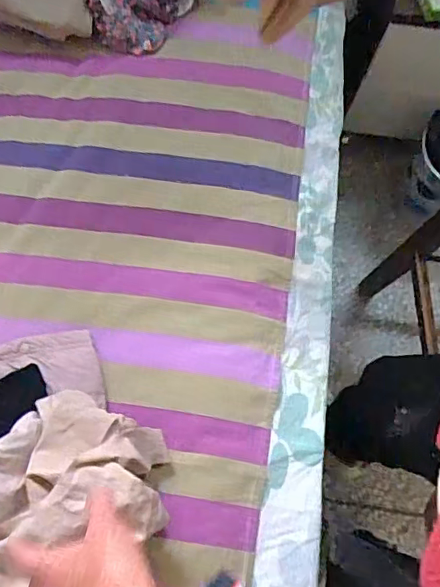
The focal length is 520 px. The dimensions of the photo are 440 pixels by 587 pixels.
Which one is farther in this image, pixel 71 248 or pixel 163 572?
pixel 71 248

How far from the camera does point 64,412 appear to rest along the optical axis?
1.815ft

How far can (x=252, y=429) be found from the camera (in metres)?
0.658

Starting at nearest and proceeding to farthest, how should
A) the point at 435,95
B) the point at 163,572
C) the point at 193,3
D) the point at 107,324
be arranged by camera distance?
the point at 163,572, the point at 107,324, the point at 193,3, the point at 435,95

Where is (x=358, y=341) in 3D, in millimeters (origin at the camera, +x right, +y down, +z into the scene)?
(312, 105, 1239)

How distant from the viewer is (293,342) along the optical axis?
0.713 m

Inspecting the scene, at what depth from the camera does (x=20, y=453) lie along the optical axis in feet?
1.719

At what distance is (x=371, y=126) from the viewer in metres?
1.266

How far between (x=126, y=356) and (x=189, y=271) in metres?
0.140

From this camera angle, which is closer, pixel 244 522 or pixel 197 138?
pixel 244 522

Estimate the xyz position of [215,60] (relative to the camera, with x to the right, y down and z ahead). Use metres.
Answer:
(-0.008, -0.380, 0.819)

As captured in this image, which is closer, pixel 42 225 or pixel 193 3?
pixel 42 225

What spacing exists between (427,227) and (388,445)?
0.396m

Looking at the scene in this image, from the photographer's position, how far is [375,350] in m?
1.231

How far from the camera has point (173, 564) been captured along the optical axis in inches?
23.09

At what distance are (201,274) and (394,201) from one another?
71.7 centimetres

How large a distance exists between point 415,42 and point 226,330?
0.729m

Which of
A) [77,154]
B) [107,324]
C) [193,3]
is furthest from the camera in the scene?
[193,3]

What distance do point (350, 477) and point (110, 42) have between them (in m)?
0.964

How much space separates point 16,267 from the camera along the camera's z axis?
0.695 metres

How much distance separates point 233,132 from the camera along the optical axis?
0.773 m

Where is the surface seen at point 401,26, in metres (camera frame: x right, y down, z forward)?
(0.343, -0.506, 0.974)

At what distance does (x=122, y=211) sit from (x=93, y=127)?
14.7cm
